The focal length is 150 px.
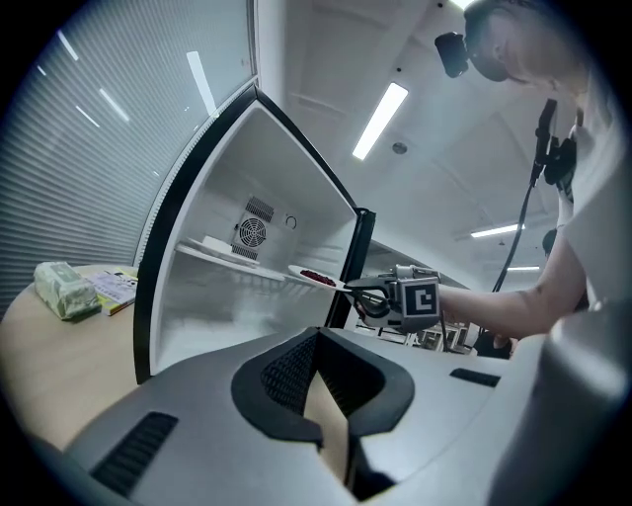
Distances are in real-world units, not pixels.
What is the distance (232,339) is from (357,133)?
3.02 metres

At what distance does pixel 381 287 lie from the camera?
265 mm

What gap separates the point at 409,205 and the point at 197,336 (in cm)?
389.5

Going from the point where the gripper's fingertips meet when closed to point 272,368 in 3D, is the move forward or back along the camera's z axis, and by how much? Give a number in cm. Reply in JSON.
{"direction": "back", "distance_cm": 4.7}

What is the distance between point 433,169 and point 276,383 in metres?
3.67

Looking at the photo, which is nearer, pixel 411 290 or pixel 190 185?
pixel 190 185

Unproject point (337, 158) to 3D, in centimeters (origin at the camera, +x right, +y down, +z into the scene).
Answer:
(40.8, -194.1, 260.0)

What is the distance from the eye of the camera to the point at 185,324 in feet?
0.80

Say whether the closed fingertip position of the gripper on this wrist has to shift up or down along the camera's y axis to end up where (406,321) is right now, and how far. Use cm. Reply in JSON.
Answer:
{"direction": "down", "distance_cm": 3.9}

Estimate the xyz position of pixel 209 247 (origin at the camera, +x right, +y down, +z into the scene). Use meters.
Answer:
(-0.160, -0.015, 0.197)

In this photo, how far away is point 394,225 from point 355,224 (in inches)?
132.23

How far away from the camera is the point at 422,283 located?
18.0 centimetres

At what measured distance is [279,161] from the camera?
0.28m

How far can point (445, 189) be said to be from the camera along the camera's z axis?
8.076 ft

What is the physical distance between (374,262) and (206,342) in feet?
14.56

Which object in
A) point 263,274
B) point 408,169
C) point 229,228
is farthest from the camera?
point 408,169

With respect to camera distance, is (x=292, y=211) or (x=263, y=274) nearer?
(x=263, y=274)

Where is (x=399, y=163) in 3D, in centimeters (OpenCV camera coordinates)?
(160.9, -182.8, 240.2)

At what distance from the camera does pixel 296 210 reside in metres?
0.50

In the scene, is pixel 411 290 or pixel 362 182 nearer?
pixel 411 290

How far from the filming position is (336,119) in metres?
1.90

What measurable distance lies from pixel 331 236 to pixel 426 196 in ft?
11.71

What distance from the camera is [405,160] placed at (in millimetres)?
2315

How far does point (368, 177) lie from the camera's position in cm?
277.6

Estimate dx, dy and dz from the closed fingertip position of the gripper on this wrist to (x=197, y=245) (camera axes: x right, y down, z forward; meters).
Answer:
(-0.186, -0.072, 0.081)

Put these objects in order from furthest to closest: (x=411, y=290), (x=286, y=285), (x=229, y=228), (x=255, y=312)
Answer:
(x=286, y=285)
(x=255, y=312)
(x=229, y=228)
(x=411, y=290)

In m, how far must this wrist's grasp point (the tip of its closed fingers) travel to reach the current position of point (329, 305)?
0.30
